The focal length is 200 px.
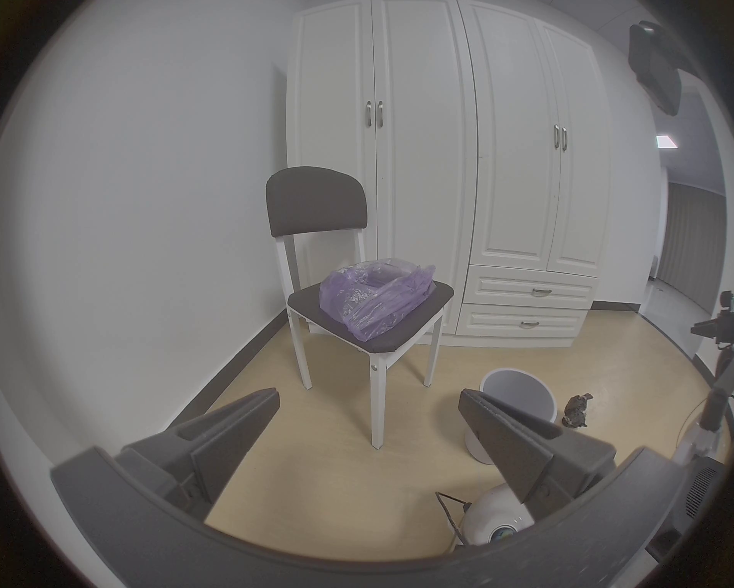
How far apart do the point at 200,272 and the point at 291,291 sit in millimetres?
413

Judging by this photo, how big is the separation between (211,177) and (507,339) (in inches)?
61.85

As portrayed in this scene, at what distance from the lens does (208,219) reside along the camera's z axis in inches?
24.73

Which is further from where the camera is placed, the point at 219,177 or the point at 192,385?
the point at 219,177

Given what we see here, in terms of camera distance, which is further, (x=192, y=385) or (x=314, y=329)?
(x=314, y=329)

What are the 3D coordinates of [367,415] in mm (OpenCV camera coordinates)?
(0, 437, 647)

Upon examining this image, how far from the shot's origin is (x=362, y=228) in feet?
2.697

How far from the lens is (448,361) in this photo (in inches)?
34.87

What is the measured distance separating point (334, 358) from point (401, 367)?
0.321 metres

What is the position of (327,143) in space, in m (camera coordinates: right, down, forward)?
(-0.165, -0.621, 0.695)

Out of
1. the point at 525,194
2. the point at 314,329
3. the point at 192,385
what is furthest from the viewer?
the point at 314,329

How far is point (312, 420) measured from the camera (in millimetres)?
622

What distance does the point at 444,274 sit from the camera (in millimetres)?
837

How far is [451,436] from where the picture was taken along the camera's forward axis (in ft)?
1.785

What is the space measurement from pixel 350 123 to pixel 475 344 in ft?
3.884

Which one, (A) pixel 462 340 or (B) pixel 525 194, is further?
(A) pixel 462 340

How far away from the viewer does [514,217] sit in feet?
2.221

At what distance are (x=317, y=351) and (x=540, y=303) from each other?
1.147 meters

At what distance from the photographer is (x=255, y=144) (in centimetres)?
77.9

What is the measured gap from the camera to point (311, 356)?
3.101 ft

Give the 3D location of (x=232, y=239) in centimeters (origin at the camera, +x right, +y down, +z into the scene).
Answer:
(-60.0, -24.6, 77.2)

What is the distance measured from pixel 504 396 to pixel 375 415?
0.434 meters

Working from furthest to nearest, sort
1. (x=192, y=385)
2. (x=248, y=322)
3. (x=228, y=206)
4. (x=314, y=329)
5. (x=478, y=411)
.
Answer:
1. (x=314, y=329)
2. (x=248, y=322)
3. (x=228, y=206)
4. (x=192, y=385)
5. (x=478, y=411)
